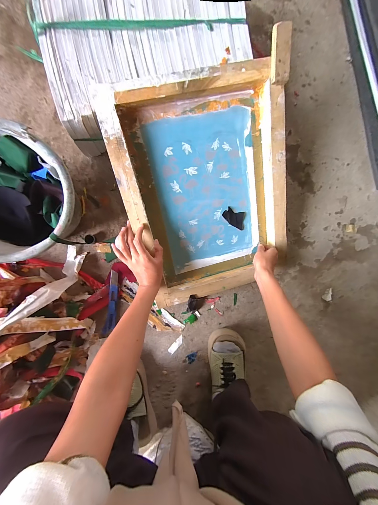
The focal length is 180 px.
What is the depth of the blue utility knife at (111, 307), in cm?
48.7
